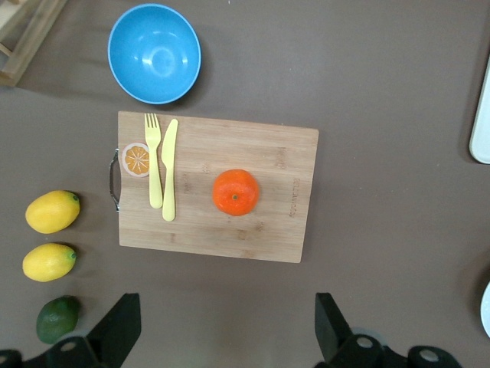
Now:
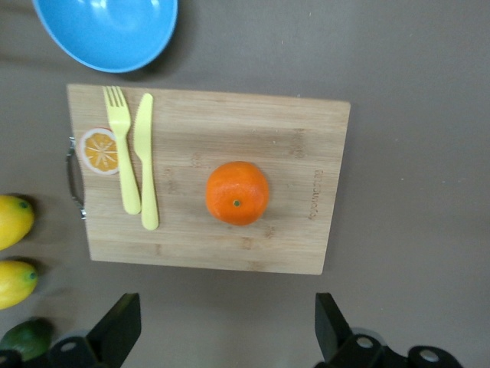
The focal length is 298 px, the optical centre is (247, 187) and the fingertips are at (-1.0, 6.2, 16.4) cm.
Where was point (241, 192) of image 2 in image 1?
[238, 189]
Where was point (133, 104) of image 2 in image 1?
[164, 126]
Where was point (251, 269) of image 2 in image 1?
[244, 256]
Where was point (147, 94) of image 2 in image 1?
[174, 120]
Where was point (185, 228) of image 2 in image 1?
[195, 221]
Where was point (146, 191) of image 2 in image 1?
[167, 190]
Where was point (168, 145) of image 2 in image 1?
[186, 156]
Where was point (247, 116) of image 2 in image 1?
[245, 137]
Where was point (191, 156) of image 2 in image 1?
[202, 165]
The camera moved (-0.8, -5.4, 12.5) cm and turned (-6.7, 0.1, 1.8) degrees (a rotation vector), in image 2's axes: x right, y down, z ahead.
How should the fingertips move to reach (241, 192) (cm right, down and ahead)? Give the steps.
Same point in image 1: (238, 189)
Lens distortion: small
Without the rotation = (238, 189) rotated by (6.7, -0.1, -1.8) degrees = (237, 154)
Disparity in y = 154 - 192 = -38 px
Pixels from centre = 154 - 187 = -33 px
Depth = (focal length * move down - pixels from centre * move ahead) / disparity = (298 * (-5.4) - (-33) * 12.5) / (-38) = (-1609.2 - (-412.5)) / (-38) = -1196.7 / (-38) = 31.5 cm
Right of the camera = (x - centre x) * depth / focal length = (241 - 247) * 31.5 / 298 = -0.6 cm
Down from the camera = (y - centre y) * depth / focal length = (192 - 187) * 31.5 / 298 = 0.5 cm
From the fingertips = (right, down, depth) - fingertips = (-0.6, 0.5, 31.5) - (-1.0, 6.2, 16.4) = (0.4, -5.7, 15.1) cm
Between the fingers? no
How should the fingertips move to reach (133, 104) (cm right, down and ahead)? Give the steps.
Same point in image 1: (164, 126)
Lens distortion: small
Without the rotation = (164, 126) rotated by (6.7, -0.1, -1.8) degrees = (158, 91)
Disparity in x = 158 - 133 = 25 px
Pixels from centre = 158 - 247 = -89 px
Depth = (focal length * move right - pixels from centre * move ahead) / disparity = (298 * (-0.8) - (-89) * 12.5) / 25 = (-238.4 - (-1112.5)) / 25 = 874.1 / 25 = 35.0 cm
Right of the camera = (x - centre x) * depth / focal length = (133 - 247) * 35.0 / 298 = -13.4 cm
Down from the camera = (y - centre y) * depth / focal length = (104 - 187) * 35.0 / 298 = -9.7 cm
From the fingertips = (right, down, depth) - fingertips = (-13.4, -9.7, 35.0) - (-1.0, 6.2, 16.4) = (-12.4, -15.9, 18.6) cm
Between the fingers? no
